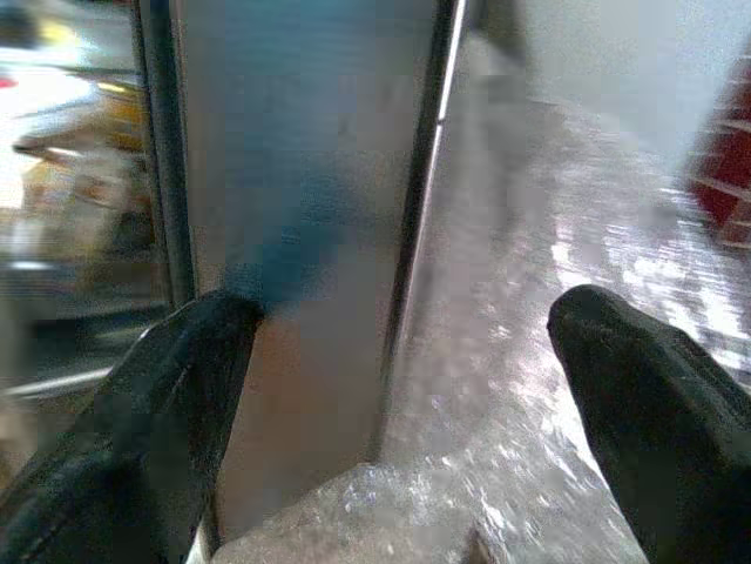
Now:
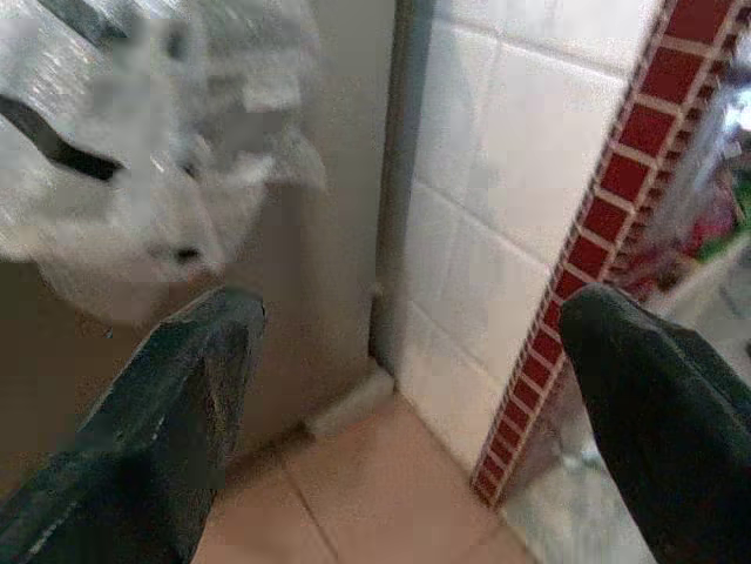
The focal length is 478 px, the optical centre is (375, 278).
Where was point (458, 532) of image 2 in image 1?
out of view
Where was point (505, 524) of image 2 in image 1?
out of view
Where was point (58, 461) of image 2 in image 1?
on the gripper
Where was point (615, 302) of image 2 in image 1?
on the gripper
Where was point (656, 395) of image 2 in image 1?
on the gripper
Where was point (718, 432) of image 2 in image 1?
on the gripper
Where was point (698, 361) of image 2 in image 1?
on the gripper
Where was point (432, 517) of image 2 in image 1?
out of view
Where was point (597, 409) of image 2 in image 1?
on the gripper
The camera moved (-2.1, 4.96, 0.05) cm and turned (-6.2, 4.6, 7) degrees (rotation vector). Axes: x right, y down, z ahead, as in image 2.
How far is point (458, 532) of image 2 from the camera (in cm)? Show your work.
Match in image 1: out of view, so can't triangulate
Depth by eye ≈ 79.8 cm
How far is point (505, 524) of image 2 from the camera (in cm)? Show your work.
Match in image 1: out of view, so can't triangulate
Depth by eye ≈ 81.2 cm
